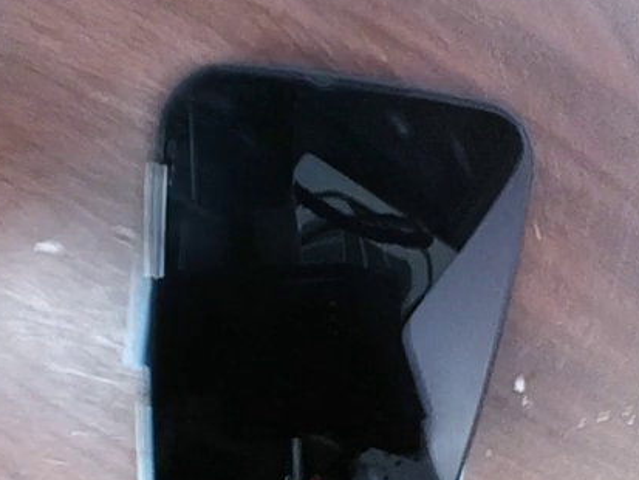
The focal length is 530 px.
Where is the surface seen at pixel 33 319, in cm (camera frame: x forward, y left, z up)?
(11.2, 6.9, -1.9)

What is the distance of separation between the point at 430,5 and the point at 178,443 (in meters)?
0.12

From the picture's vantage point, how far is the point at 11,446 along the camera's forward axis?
0.377ft

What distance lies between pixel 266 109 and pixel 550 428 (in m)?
0.11

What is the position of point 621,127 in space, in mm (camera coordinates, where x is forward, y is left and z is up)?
(122, -80, 30)

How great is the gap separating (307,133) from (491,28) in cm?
5.4

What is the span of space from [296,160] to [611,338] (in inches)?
3.87

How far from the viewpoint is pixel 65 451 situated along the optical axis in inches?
4.59

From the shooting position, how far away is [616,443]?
133 millimetres

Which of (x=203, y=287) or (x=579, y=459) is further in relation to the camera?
(x=579, y=459)

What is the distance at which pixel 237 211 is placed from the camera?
0.11m

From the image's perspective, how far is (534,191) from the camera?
121mm

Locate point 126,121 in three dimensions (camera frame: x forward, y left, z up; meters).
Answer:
(0.110, 0.043, 0.027)

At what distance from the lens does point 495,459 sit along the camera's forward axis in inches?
5.08

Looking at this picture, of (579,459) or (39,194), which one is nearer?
(39,194)

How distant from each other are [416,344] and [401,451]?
0.088ft

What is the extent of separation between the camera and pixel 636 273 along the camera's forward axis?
0.13 m

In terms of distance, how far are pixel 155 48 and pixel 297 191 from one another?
4.6cm

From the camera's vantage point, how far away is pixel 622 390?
0.13 meters

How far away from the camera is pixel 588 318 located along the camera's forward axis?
127 millimetres
